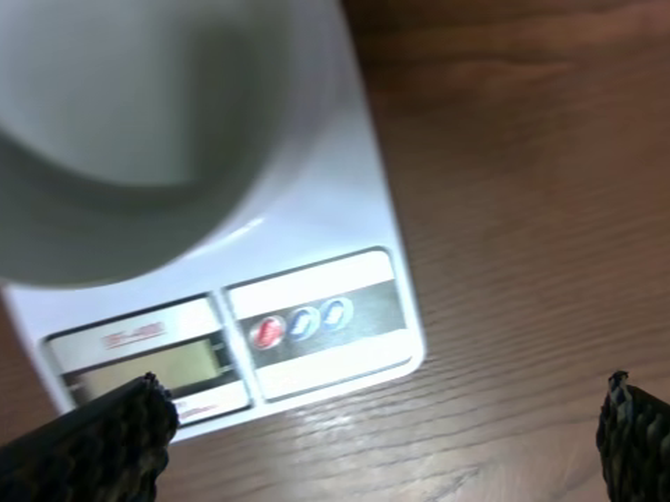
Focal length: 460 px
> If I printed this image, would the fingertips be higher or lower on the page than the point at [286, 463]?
Higher
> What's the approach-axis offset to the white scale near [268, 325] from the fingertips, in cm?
8.4 cm
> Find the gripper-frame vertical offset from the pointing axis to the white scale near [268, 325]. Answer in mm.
Down: 38 mm
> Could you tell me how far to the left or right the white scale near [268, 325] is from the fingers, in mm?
Left: 50 mm
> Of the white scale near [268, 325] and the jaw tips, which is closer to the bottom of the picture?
The jaw tips
